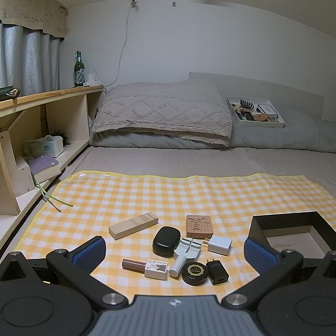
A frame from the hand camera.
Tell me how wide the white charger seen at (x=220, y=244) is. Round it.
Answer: Approx. 4 centimetres
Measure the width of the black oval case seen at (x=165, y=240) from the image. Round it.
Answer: Approx. 5 centimetres
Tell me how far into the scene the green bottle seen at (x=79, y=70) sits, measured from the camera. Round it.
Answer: Approx. 108 centimetres
